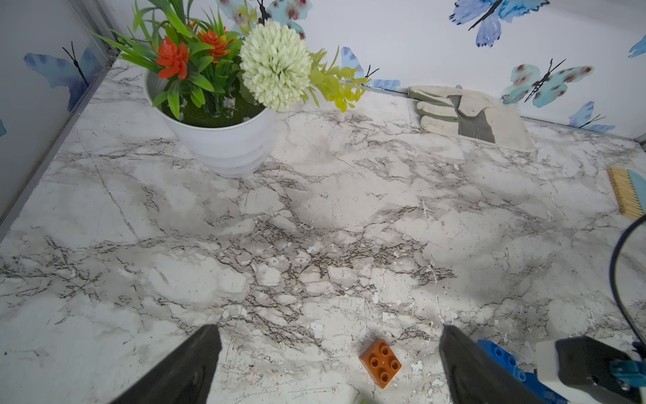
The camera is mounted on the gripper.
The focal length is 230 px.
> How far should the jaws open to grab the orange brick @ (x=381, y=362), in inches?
Somewhere near 1.3 inches.
